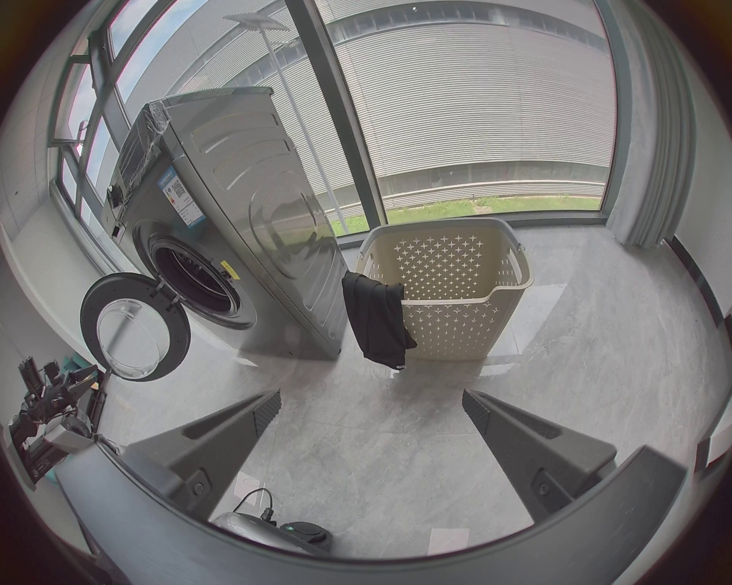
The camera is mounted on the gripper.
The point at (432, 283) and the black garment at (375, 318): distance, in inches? 13.8 inches
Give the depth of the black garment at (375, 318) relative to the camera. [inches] 16.0 inches
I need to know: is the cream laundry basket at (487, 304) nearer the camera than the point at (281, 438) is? yes
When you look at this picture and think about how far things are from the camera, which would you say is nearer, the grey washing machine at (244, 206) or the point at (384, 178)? the grey washing machine at (244, 206)
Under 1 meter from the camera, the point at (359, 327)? yes
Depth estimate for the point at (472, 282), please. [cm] 61.2 centimeters
